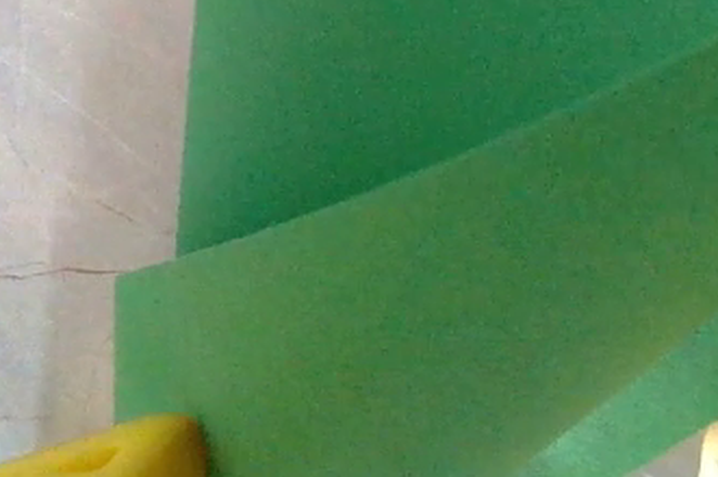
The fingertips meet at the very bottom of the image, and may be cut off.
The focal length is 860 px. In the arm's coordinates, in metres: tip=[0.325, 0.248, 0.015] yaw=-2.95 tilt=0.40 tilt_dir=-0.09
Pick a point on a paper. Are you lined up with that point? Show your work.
Paper: at (560, 111)
Where the gripper would land: (461, 458)
Error right in the image ≈ 0.010 m
Error up in the image ≈ 0.041 m
Image right, in the arm's axes = (cos(yaw), sin(yaw)) = (cos(-2.95), sin(-2.95)) = (-0.982, -0.190)
Image up, in the arm's axes = (-sin(yaw), cos(yaw)) = (0.190, -0.982)
Move = error right * image right + error up * image up = 0.010 * (-0.982, -0.190) + 0.041 * (0.190, -0.982) = (-0.002, -0.042) m
Goal = tip + move = (0.325, 0.248) + (-0.002, -0.042) = (0.323, 0.206) m
Distance to move = sqrt((-0.002)^2 + (-0.042)^2) = 0.042 m
Lined up (within 0.02 m)? 0.042 >= 0.02, so no
